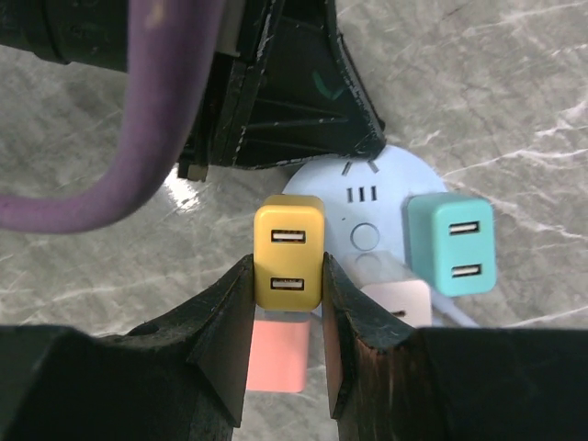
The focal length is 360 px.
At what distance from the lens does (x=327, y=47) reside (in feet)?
0.393

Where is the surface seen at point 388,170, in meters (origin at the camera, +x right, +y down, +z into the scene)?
(0.046, -0.025, 0.190)

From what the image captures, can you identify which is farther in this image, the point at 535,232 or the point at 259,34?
the point at 535,232

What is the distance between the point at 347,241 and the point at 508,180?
0.109 meters

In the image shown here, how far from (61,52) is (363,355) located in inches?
4.77

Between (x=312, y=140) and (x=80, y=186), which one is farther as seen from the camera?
(x=80, y=186)

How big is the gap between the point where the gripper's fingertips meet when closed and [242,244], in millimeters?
80

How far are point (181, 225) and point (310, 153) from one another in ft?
0.329

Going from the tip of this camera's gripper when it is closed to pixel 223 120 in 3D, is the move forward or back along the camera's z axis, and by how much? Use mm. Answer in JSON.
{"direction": "back", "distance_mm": 23}

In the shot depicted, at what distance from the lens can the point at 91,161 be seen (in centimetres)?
21.7

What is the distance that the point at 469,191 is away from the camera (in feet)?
0.720

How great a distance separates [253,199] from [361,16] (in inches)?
4.88

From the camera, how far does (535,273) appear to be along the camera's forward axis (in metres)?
0.225

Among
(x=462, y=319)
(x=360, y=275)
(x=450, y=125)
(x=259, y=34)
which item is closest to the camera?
(x=259, y=34)

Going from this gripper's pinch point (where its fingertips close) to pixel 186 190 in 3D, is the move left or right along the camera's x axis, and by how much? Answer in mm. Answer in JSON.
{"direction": "left", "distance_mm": 64}

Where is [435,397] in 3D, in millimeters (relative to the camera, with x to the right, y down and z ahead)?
(12, 15, 31)

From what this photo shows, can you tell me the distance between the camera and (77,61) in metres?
0.109

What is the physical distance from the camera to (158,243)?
222 millimetres

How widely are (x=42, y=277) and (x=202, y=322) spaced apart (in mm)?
202

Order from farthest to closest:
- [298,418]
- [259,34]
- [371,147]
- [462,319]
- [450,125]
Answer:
1. [450,125]
2. [462,319]
3. [371,147]
4. [259,34]
5. [298,418]

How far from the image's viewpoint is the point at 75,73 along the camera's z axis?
211 millimetres

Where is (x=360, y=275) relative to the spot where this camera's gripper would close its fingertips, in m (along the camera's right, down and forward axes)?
(0.030, 0.005, 0.001)

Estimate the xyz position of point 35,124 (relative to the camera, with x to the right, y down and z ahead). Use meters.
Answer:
(-0.159, -0.056, 0.214)

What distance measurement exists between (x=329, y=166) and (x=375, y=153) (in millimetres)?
27

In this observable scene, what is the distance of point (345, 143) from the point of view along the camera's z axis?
16.8 cm

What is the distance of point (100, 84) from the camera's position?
0.212 m

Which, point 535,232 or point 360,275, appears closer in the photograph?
point 360,275
